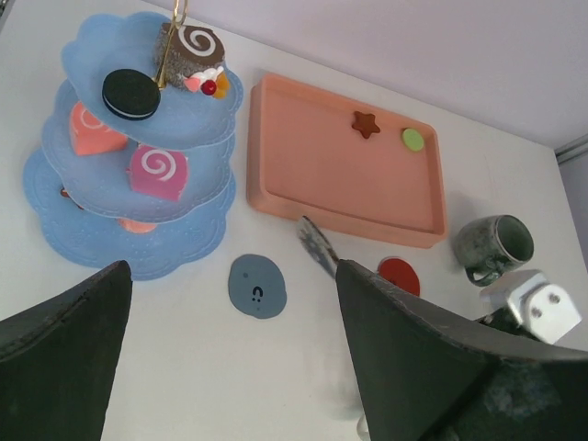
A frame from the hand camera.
- Of the two upright gridlines in a rule-of-thirds overlay, which one, left or right, is closer to the black cookie?
[A] left
[B] right
- A
- Is a right pan the correct fix for the black cookie being off-centre?
[A] no
[B] yes
- A
